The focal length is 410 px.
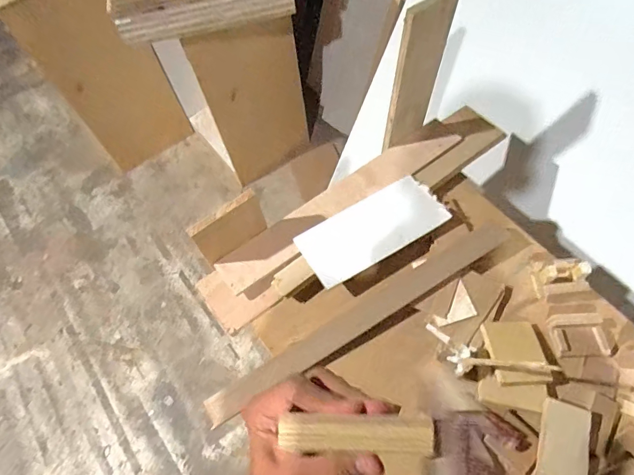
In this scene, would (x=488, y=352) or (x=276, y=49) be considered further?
(x=276, y=49)

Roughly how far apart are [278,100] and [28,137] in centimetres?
138.7

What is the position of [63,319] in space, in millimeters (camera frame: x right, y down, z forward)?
(-997, 323, 1626)

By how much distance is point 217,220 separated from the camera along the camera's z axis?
2.248 ft

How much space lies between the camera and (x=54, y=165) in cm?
196.1

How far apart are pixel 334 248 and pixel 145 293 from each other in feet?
3.86

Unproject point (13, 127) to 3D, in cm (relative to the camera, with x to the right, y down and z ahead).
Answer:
(-150.3, -54.3, 204.2)

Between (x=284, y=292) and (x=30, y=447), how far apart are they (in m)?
1.30

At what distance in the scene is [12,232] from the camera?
71.06 inches

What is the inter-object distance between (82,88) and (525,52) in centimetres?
157.3

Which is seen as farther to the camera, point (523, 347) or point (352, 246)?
point (352, 246)

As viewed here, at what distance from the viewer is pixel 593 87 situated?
94.4 centimetres

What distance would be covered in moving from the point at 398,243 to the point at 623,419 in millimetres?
438

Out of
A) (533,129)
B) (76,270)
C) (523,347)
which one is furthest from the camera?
(76,270)

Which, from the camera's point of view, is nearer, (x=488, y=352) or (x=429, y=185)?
(x=488, y=352)

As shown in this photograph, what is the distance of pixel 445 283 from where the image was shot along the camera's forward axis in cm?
74.2

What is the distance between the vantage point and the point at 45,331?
159.8 cm

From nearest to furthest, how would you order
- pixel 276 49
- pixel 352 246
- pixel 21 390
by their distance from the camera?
pixel 352 246
pixel 276 49
pixel 21 390

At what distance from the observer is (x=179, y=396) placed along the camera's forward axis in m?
1.49

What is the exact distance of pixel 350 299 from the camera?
76.6 cm

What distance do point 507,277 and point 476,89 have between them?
0.61 meters

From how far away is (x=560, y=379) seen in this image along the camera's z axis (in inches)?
27.18

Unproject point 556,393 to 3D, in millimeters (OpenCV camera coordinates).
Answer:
(386, 252, 668)
